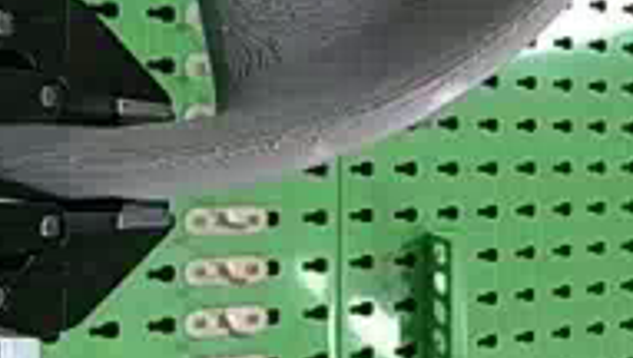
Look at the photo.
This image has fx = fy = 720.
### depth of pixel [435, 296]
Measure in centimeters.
75 cm.

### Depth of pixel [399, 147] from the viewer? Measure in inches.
30 in.

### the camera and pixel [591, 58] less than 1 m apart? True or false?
True.

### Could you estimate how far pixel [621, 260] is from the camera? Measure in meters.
0.84 m.

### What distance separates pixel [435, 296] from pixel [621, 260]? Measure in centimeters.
27 cm.

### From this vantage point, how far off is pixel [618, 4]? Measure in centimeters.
83 cm.

